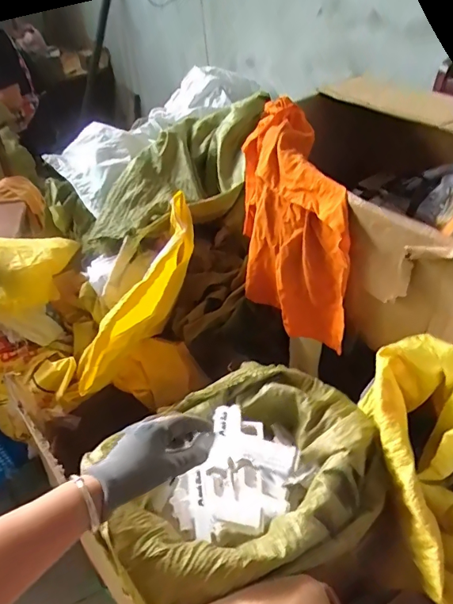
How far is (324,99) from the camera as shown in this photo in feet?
3.288

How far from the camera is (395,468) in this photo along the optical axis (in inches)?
27.36

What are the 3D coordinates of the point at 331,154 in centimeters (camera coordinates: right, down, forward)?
(25.9, -36.3, 109.4)

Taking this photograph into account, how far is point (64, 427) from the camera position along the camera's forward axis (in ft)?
3.254

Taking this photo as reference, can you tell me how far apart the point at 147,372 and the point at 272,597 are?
2.054 feet

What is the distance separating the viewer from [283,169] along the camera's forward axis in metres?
0.840

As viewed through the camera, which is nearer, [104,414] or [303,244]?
[303,244]

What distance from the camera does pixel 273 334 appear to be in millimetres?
1502

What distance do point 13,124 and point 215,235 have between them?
121.0cm

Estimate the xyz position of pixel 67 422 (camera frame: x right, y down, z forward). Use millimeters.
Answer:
(-353, 267, 984)

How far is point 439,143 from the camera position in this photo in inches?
41.00

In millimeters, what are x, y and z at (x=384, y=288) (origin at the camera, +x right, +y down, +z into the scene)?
(287, -25, 806)

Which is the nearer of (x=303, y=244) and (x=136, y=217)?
(x=303, y=244)

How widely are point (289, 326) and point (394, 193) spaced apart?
0.428 metres

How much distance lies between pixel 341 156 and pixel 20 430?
3.298ft

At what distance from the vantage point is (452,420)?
0.734m

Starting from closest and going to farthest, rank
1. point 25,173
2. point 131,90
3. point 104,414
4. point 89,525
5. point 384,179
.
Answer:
point 89,525 < point 104,414 < point 384,179 < point 25,173 < point 131,90

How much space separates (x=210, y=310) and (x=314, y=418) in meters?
0.404

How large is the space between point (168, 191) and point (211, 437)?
2.777 feet

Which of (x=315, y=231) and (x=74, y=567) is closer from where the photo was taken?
(x=315, y=231)

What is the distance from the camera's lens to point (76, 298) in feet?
3.949

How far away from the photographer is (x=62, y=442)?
3.256 feet

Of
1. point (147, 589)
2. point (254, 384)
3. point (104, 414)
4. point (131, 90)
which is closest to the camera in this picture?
point (147, 589)
